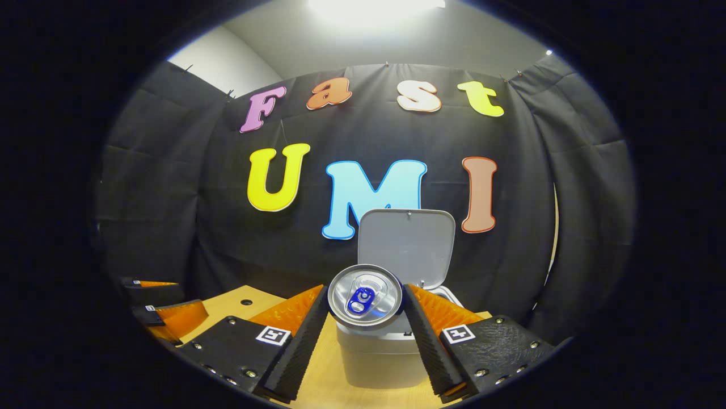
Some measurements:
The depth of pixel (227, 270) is 0.65 m.
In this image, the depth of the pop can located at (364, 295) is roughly 0.12 m.
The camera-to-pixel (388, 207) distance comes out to 0.54 m.
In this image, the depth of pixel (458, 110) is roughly 0.53 m.
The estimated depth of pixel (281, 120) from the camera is 0.65 m.
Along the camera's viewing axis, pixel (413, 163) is 0.54 m out.
